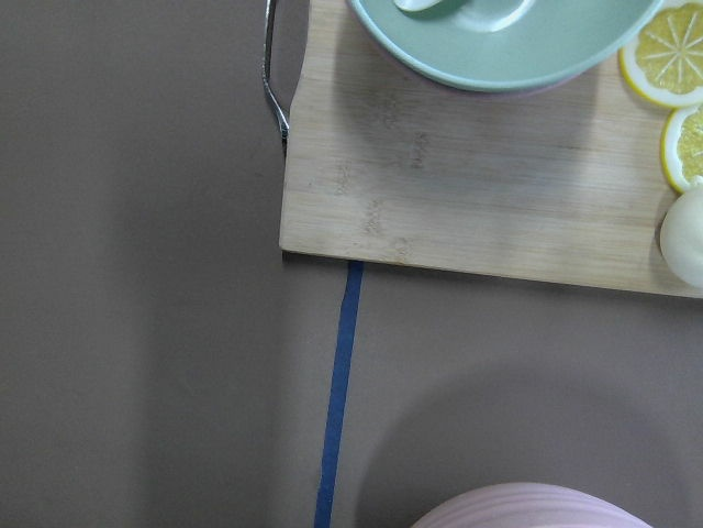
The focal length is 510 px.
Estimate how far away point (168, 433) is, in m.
0.315
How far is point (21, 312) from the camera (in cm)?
30.9
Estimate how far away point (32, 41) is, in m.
0.290
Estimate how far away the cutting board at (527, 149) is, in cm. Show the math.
True size ≈ 19.9 cm
Edges: (292, 123), (659, 165)
Size in pixels = √((659 - 292)² + (165 - 123)²) = 369 px
Distance = focal length × true size / size in pixels = 510 × 19.9 / 369 = 27.5 cm
